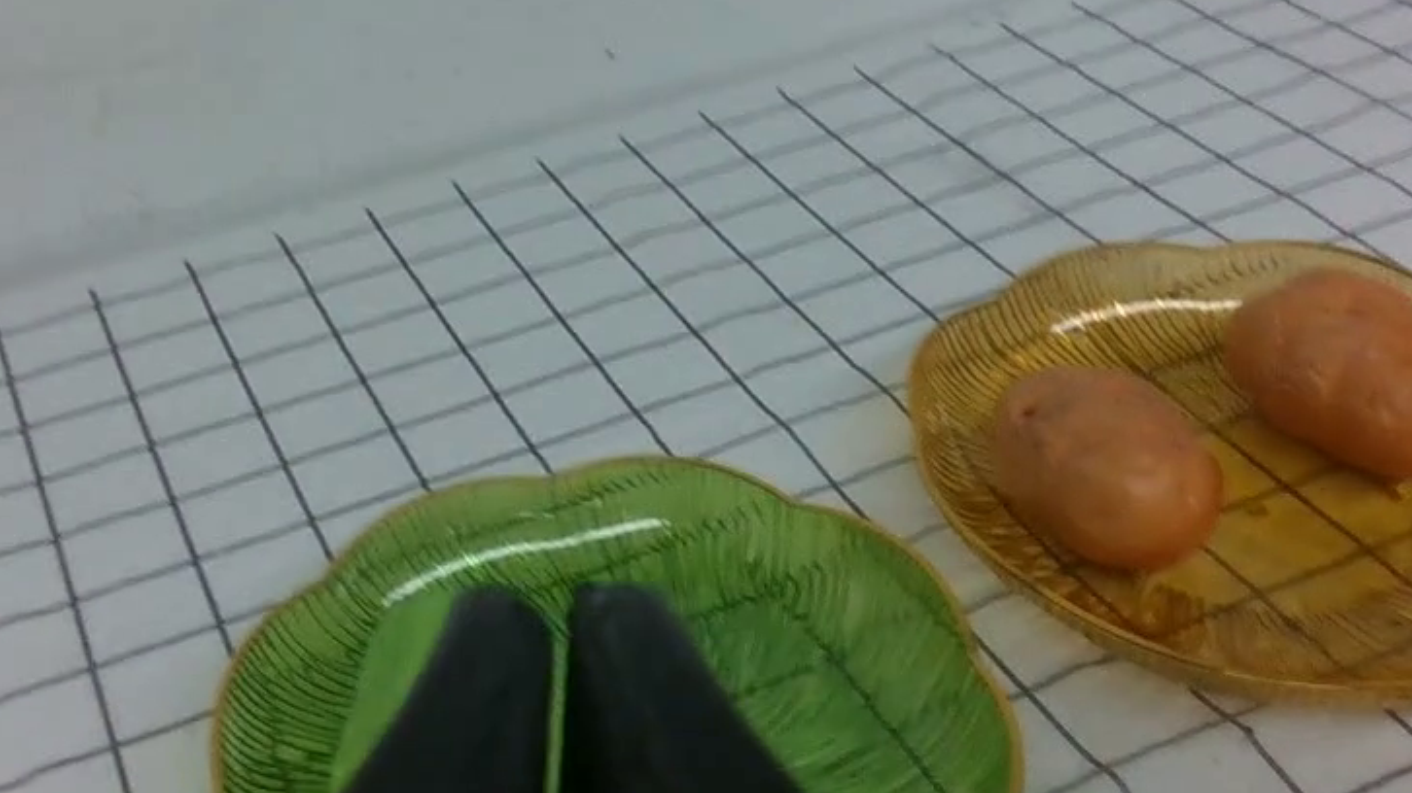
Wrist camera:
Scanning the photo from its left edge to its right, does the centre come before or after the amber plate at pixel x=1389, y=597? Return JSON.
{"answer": "before"}
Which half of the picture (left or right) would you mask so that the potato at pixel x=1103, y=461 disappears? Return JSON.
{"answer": "right"}
